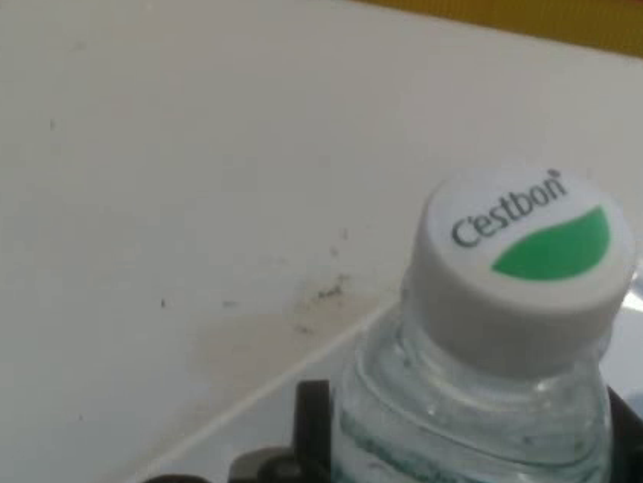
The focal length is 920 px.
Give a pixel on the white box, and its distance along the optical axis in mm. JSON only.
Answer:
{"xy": [236, 410], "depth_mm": 287}

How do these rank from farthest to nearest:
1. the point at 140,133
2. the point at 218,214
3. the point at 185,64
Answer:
the point at 185,64 → the point at 140,133 → the point at 218,214

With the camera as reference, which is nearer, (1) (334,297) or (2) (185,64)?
(1) (334,297)

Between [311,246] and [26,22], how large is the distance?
0.25 metres

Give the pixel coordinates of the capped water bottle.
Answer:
[497,372]

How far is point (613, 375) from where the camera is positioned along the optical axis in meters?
0.32

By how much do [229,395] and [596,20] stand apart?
63.3 centimetres

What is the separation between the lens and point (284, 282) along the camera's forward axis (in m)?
0.43

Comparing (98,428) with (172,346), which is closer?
(98,428)

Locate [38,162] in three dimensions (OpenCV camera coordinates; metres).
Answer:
(-0.147, -0.041, 0.476)

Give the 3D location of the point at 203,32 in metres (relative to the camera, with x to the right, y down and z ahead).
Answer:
(-0.074, -0.130, 0.577)

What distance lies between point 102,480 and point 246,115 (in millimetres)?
241

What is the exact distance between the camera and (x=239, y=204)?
0.47 m

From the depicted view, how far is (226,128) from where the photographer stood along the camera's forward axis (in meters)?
0.51

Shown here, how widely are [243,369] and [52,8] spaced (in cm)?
30.7

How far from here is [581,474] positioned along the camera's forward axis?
0.486ft

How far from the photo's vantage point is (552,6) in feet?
2.88

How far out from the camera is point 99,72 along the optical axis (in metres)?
0.54

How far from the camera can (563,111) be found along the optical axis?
1.817ft
